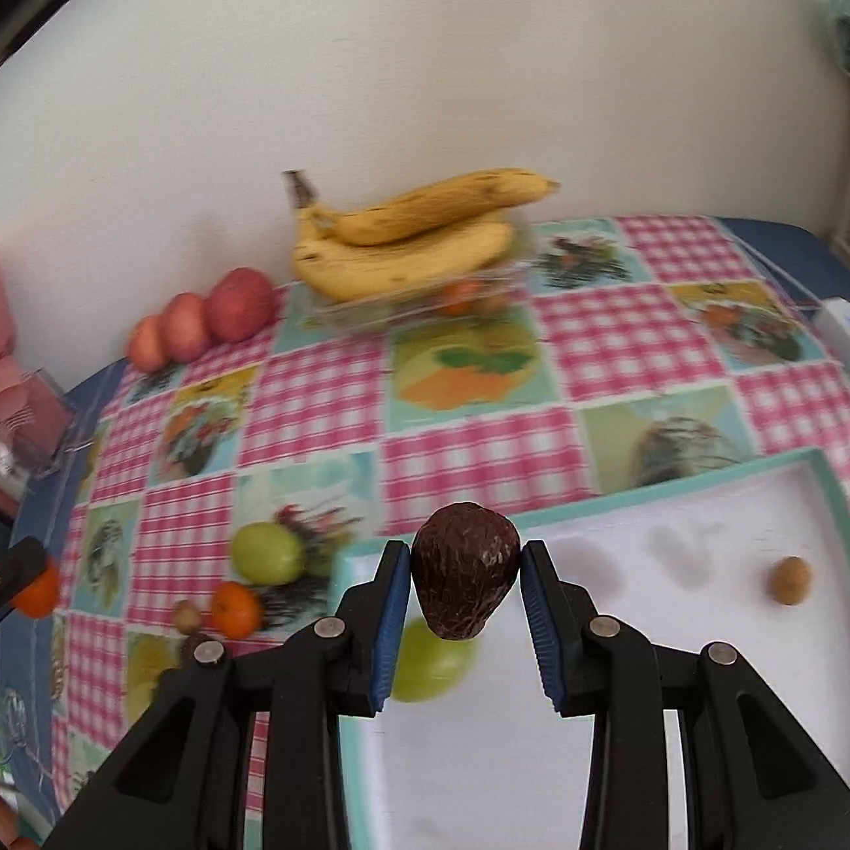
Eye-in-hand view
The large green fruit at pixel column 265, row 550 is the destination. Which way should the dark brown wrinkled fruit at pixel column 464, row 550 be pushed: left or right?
left
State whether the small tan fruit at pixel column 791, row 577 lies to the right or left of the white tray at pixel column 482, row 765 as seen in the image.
right
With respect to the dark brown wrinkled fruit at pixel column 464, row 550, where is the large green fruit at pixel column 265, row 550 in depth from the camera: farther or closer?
farther
